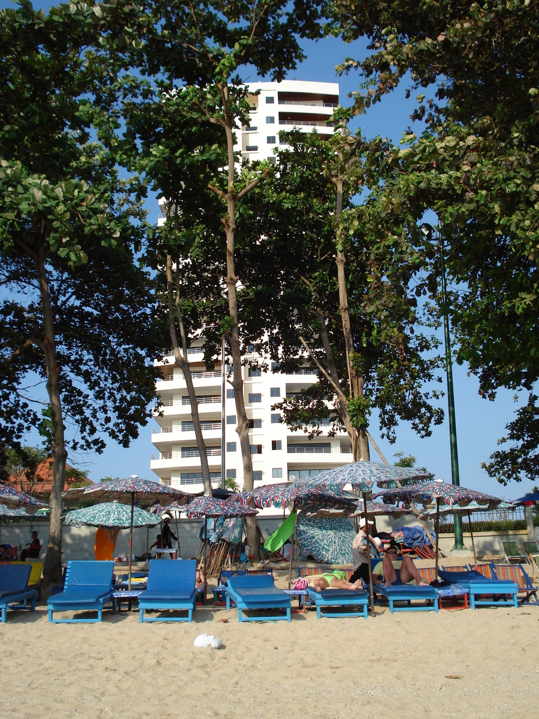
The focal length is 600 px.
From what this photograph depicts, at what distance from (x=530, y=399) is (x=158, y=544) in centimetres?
1381

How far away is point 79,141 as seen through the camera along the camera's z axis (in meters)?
14.8

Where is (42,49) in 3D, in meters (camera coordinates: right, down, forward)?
(-5.01, -6.85, 13.28)

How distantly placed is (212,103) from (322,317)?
8059 mm

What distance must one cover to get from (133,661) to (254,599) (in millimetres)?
2750

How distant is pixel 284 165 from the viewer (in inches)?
830

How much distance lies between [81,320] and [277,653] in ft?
42.5

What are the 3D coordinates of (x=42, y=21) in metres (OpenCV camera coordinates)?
(-4.59, -6.85, 12.18)

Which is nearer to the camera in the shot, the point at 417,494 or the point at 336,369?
the point at 417,494

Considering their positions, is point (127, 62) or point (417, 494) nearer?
point (417, 494)

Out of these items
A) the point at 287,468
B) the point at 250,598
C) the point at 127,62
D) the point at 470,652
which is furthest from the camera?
the point at 287,468

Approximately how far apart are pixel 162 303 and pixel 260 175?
17.3 feet

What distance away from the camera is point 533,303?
1064 cm

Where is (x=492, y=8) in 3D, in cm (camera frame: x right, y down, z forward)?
(383, -602, 1031)

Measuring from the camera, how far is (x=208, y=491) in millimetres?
16531

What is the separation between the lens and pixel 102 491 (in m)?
11.8

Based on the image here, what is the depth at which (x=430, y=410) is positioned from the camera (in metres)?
19.7

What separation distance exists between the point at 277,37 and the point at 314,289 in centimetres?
773

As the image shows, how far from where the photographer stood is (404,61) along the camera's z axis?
12.1 meters

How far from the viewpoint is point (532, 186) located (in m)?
9.77

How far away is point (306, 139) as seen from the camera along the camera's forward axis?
2109cm

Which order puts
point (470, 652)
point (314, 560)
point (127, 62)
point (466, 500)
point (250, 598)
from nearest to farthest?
1. point (470, 652)
2. point (250, 598)
3. point (466, 500)
4. point (127, 62)
5. point (314, 560)

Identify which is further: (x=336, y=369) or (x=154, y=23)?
(x=336, y=369)
